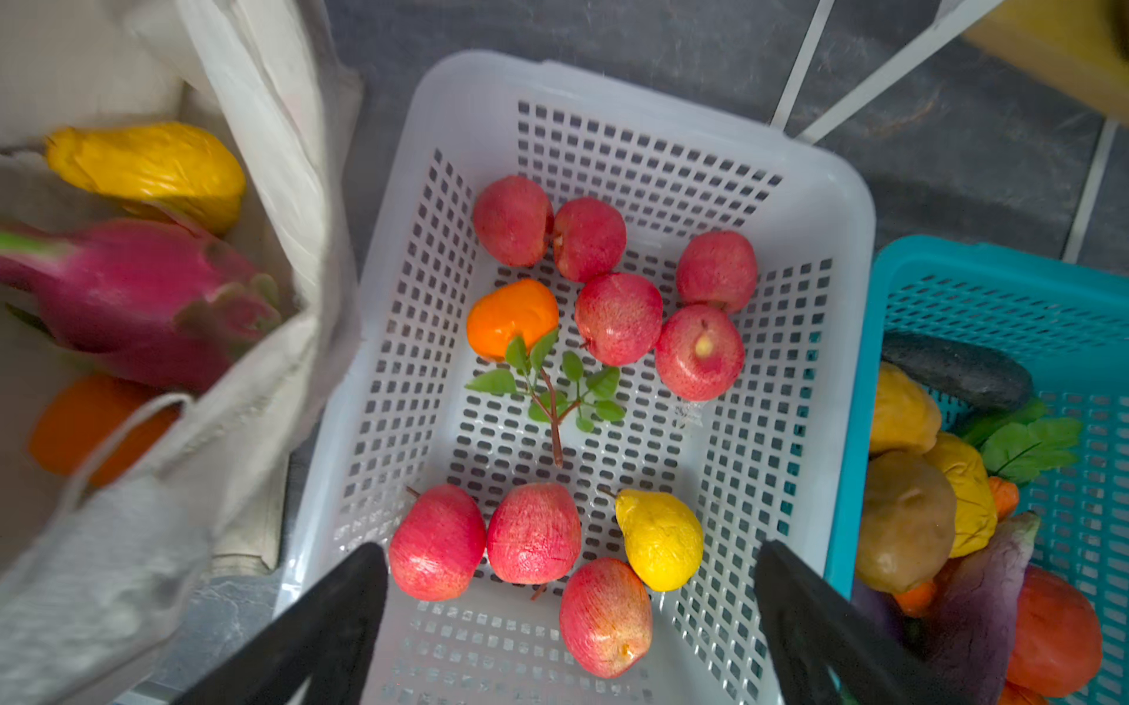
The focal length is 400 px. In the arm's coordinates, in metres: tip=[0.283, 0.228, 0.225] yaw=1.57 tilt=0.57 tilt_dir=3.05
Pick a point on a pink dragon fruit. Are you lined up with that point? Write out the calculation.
Pink dragon fruit: pixel (150, 297)
Spot straight below the gripper: (551, 453)
Offset right in the picture ≈ -0.205 m
Offset up in the picture ≈ 0.082 m
Picture right, in the arm's axes = (cos(yaw), sin(yaw)) = (cos(1.57), sin(1.57)) = (0.001, 1.000)
Picture up, in the arm's axes = (-sin(yaw), cos(yaw)) = (-1.000, 0.001)
Move = offset right · picture right + offset up · picture up = -0.205 · (0.001, 1.000) + 0.082 · (-1.000, 0.001) = (-0.082, -0.205) m
Target = tip + move = (0.283, 0.228) + (-0.082, -0.205) = (0.201, 0.023) m
Distance to move = √((-0.082)² + (-0.205)²) = 0.221 m
Lined up (within 0.02 m)? 0.221 ≥ 0.02, so no
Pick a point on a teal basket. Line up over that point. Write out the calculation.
Teal basket: pixel (997, 316)
Spot straight below the gripper: (551, 453)
Offset right in the picture ≈ 0.305 m
Offset up in the picture ≈ 0.081 m
Picture right, in the arm's axes = (cos(yaw), sin(yaw)) = (cos(1.57), sin(1.57)) = (0.001, 1.000)
Picture up, in the arm's axes = (-sin(yaw), cos(yaw)) = (-1.000, 0.001)
Move = offset right · picture right + offset up · picture up = 0.305 · (0.001, 1.000) + 0.081 · (-1.000, 0.001) = (-0.081, 0.305) m
Target = tip + move = (0.283, 0.228) + (-0.081, 0.305) = (0.202, 0.533) m
Distance to move = √((-0.081)² + 0.305²) = 0.316 m
Lined up already (within 0.02 m)? 0.316 ≥ 0.02, so no
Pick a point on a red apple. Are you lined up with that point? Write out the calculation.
Red apple: pixel (700, 351)
Spot straight below the gripper: (551, 453)
Offset right in the picture ≈ 0.098 m
Offset up in the picture ≈ 0.060 m
Picture right, in the arm's axes = (cos(yaw), sin(yaw)) = (cos(1.57), sin(1.57)) = (0.001, 1.000)
Picture up, in the arm's axes = (-sin(yaw), cos(yaw)) = (-1.000, 0.001)
Move = offset right · picture right + offset up · picture up = 0.098 · (0.001, 1.000) + 0.060 · (-1.000, 0.001) = (-0.060, 0.098) m
Target = tip + move = (0.283, 0.228) + (-0.060, 0.098) = (0.223, 0.326) m
Distance to move = √((-0.060)² + 0.098²) = 0.115 m
Lined up (within 0.02 m)? 0.115 ≥ 0.02, so no
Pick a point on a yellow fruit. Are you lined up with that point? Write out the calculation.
Yellow fruit: pixel (664, 539)
Spot straight below the gripper: (551, 453)
Offset right in the picture ≈ 0.072 m
Offset up in the picture ≈ -0.052 m
Picture right, in the arm's axes = (cos(yaw), sin(yaw)) = (cos(1.57), sin(1.57)) = (0.001, 1.000)
Picture up, in the arm's axes = (-sin(yaw), cos(yaw)) = (-1.000, 0.001)
Move = offset right · picture right + offset up · picture up = 0.072 · (0.001, 1.000) + (-0.052) · (-1.000, 0.001) = (0.052, 0.072) m
Target = tip + move = (0.283, 0.228) + (0.052, 0.072) = (0.335, 0.300) m
Distance to move = √(0.052² + 0.072²) = 0.089 m
Lined up (within 0.02 m)? 0.089 ≥ 0.02, so no
